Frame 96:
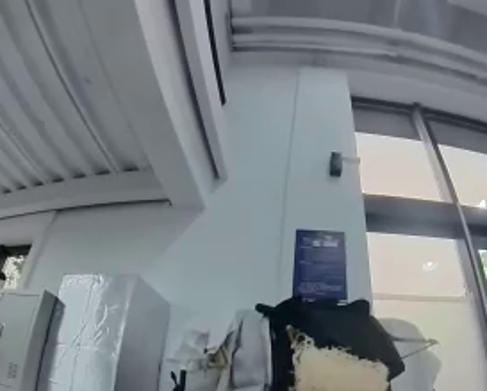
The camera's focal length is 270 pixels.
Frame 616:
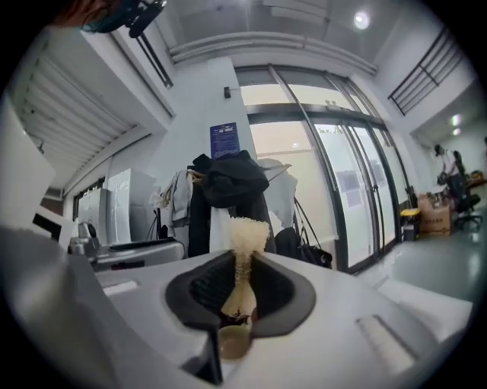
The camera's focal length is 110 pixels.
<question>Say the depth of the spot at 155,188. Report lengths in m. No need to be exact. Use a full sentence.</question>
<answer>The distance between the lens and the spot at 155,188 is 0.7 m.</answer>
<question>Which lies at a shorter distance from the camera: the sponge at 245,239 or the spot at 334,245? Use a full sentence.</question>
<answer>The nearer to the camera, of the sponge at 245,239 and the spot at 334,245, is the sponge at 245,239.</answer>
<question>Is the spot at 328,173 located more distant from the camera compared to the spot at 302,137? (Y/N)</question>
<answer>N</answer>
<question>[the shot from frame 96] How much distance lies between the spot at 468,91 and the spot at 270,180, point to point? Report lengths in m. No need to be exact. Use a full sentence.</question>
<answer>The 3D distance between the spot at 468,91 and the spot at 270,180 comes to 3.1 m.</answer>
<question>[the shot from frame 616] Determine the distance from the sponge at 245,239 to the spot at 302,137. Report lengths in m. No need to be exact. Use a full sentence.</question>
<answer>As the crow flies, the sponge at 245,239 to the spot at 302,137 is 1.9 m.</answer>
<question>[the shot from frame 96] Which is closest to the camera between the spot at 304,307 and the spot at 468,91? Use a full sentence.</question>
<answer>Of the spot at 304,307 and the spot at 468,91, nearest the camera position is the spot at 304,307.</answer>
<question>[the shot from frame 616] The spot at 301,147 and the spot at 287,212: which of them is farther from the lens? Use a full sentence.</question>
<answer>Checking the spot at 301,147 against the spot at 287,212, the farther from the camera turns out to be the spot at 301,147.</answer>
